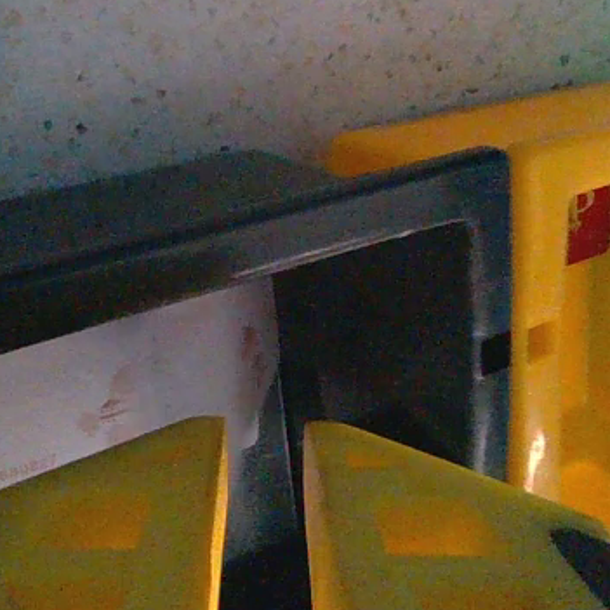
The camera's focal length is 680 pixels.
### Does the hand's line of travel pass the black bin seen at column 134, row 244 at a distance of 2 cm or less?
no

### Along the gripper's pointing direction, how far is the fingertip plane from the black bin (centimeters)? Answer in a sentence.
Along the tool axis, the black bin sits beyond the tool tip by 0.7 cm.

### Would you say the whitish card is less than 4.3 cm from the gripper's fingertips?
no

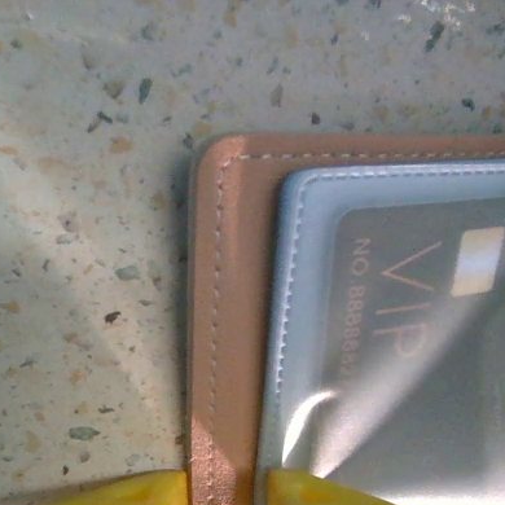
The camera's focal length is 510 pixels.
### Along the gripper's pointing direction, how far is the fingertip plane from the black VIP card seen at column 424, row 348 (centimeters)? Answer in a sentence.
Along the tool axis, the black VIP card seen at column 424, row 348 sits beyond the tool tip by 0.6 cm.

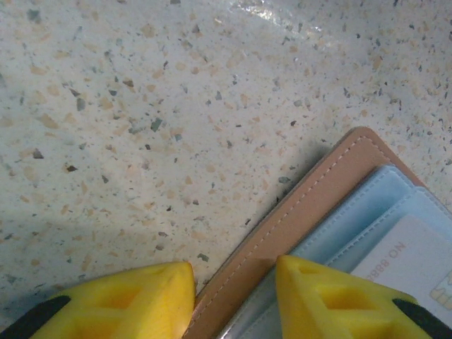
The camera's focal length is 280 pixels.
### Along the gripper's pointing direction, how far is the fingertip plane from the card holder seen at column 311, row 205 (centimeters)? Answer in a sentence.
Along the tool axis, the card holder seen at column 311, row 205 sits beyond the tool tip by 0.8 cm.

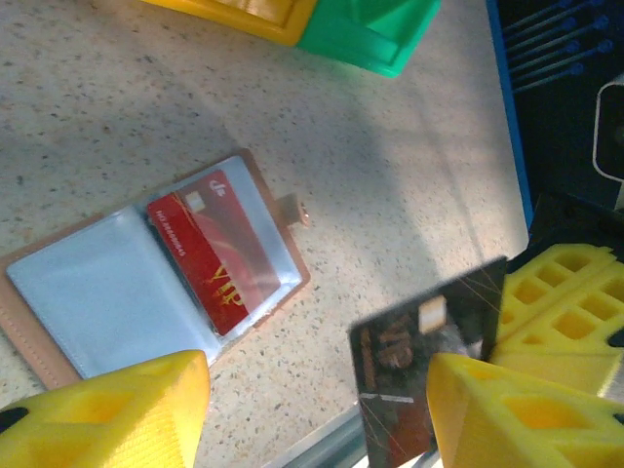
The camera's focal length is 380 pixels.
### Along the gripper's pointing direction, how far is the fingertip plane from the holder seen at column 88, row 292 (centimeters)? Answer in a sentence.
Along the tool axis, the holder seen at column 88, row 292 sits beyond the tool tip by 7.5 cm.

